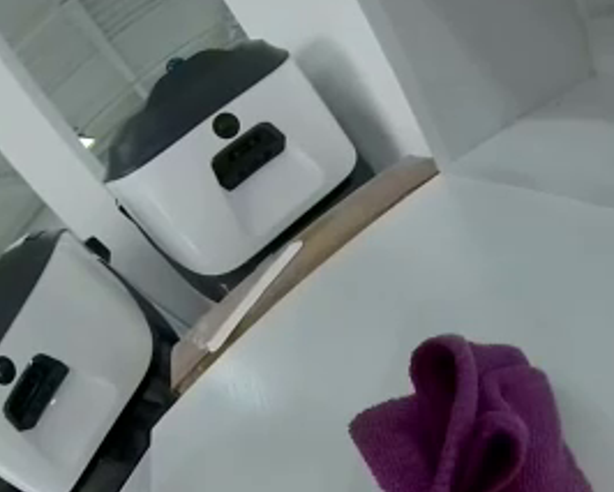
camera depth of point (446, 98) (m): 0.283
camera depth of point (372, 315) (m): 0.219
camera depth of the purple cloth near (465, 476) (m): 0.074
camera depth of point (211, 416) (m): 0.253
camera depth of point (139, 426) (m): 0.743
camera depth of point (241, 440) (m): 0.209
